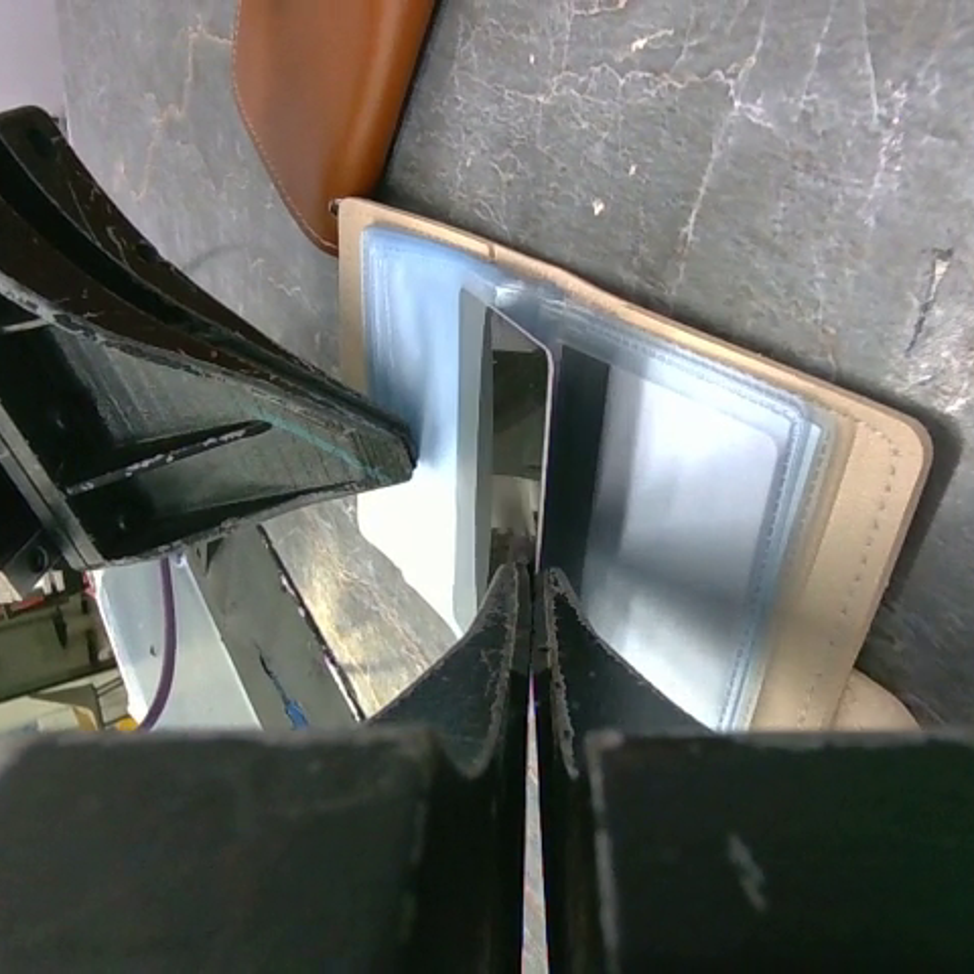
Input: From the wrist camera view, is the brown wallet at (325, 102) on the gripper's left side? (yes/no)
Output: Yes.
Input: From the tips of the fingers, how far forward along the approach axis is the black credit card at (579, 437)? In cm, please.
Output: 2.5
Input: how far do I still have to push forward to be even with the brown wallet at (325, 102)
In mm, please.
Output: 116
